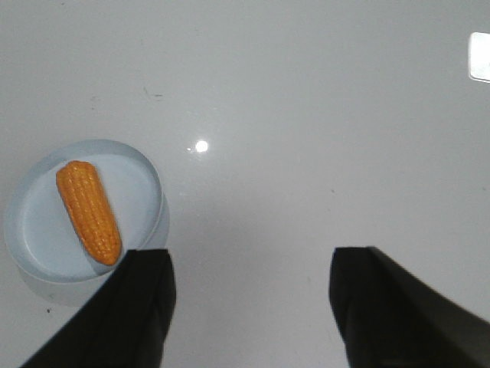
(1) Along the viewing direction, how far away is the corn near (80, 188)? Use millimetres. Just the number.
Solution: 430
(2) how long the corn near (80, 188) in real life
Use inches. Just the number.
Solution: 5.1
